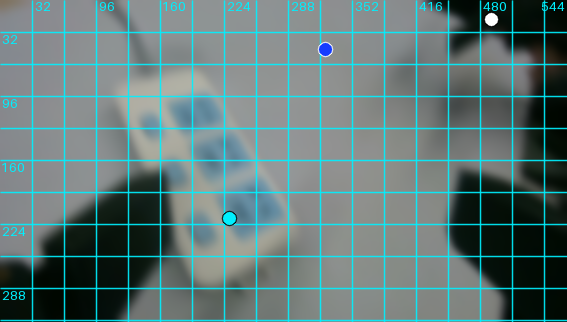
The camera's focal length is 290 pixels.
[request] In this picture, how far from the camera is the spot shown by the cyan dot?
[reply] Around 176 mm
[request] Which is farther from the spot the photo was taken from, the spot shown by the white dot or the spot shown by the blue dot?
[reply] The spot shown by the blue dot
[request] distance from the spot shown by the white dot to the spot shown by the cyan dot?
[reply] Around 300 mm
